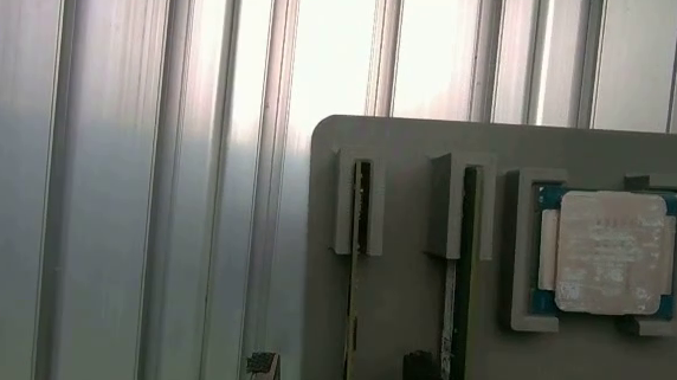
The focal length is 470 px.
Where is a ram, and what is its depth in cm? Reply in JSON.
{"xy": [353, 334], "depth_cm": 16.7}
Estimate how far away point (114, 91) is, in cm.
17.8
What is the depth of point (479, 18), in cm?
18.2
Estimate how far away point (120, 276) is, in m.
0.18
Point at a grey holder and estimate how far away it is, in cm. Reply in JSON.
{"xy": [401, 284], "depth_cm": 17.3}
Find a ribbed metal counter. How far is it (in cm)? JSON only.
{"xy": [118, 227], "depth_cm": 17.8}
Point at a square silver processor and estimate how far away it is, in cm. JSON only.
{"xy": [612, 252], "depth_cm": 16.3}
